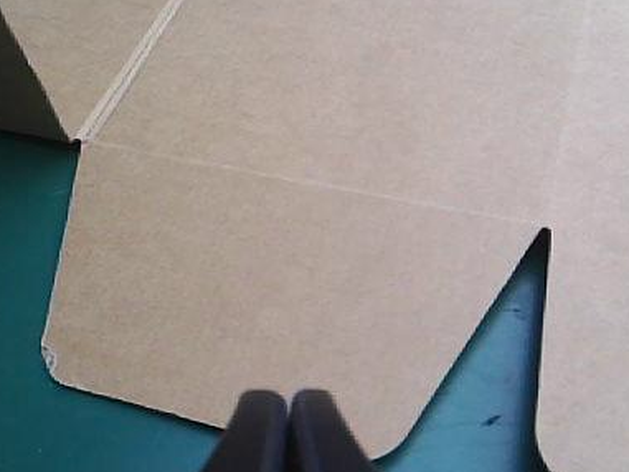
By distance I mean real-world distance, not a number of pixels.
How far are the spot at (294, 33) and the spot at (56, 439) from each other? 20.6 centimetres
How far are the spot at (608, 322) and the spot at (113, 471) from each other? 16.5 centimetres
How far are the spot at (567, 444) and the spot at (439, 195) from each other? 10.2 centimetres
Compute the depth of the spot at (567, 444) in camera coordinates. 24.8 centimetres
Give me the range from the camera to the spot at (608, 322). 27.5 centimetres
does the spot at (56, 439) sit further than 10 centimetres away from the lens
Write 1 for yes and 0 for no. 1
